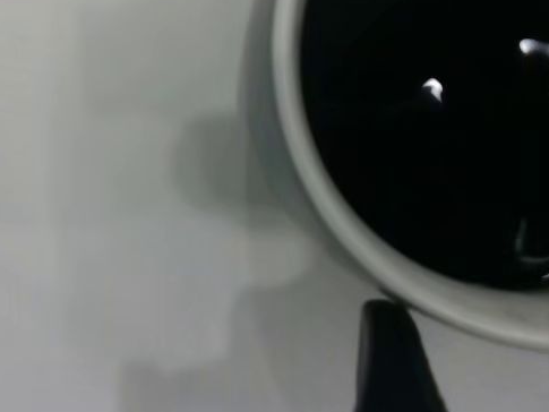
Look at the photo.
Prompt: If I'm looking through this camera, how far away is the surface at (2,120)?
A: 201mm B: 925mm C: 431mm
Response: A

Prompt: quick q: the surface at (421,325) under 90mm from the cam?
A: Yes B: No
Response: B

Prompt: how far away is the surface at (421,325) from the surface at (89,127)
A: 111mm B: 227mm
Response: A

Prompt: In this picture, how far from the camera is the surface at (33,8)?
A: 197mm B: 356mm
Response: A

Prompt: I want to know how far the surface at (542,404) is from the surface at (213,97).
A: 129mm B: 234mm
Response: A

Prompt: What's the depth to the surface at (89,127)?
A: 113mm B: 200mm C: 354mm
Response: B

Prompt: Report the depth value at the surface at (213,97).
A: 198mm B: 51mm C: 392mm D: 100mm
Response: A

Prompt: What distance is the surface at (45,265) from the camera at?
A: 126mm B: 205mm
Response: B

